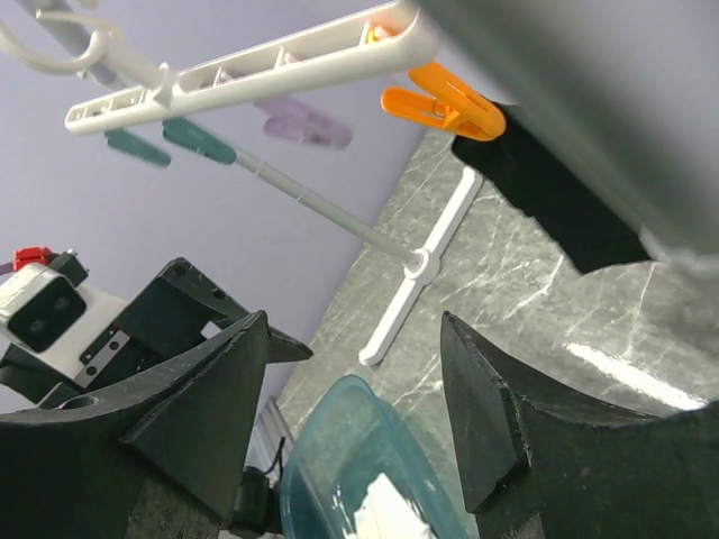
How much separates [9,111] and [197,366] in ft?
2.639

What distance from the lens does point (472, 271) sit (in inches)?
25.77

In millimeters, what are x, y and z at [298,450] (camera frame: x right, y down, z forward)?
(-111, 293, 699)

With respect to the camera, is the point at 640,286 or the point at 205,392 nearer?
the point at 205,392

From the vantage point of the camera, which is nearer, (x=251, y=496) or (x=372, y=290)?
(x=251, y=496)

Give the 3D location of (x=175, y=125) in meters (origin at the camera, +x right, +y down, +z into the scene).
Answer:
(-0.149, -0.110, 0.338)

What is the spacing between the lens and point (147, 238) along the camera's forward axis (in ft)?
2.572

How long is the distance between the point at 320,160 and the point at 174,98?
633mm

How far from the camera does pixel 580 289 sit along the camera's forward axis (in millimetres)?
504

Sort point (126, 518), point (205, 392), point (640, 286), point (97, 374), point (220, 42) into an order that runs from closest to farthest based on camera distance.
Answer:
point (126, 518) < point (205, 392) < point (97, 374) < point (640, 286) < point (220, 42)

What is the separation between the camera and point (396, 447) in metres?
0.561

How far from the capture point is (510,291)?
0.582 m

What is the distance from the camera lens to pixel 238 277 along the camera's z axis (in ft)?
2.859

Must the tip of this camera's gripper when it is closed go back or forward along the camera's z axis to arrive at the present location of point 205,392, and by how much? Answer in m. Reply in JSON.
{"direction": "back", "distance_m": 0.057}

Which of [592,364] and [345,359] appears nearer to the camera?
[592,364]

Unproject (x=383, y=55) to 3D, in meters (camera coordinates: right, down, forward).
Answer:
(0.006, -0.087, 0.181)

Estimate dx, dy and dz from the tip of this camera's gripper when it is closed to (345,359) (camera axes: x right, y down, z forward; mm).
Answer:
(-37, 154, 670)

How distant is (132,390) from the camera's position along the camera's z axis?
3.23 inches

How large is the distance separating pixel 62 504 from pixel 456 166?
0.803m

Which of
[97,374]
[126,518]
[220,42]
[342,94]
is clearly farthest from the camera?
[342,94]

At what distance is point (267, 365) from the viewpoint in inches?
37.34

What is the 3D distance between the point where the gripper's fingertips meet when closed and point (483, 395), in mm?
67

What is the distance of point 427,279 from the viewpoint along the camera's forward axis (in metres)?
0.716

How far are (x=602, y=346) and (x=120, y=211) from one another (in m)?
0.757

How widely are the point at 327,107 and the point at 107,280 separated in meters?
0.518

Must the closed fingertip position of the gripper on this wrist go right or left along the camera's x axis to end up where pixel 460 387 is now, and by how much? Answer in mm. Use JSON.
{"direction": "right", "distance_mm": 29}
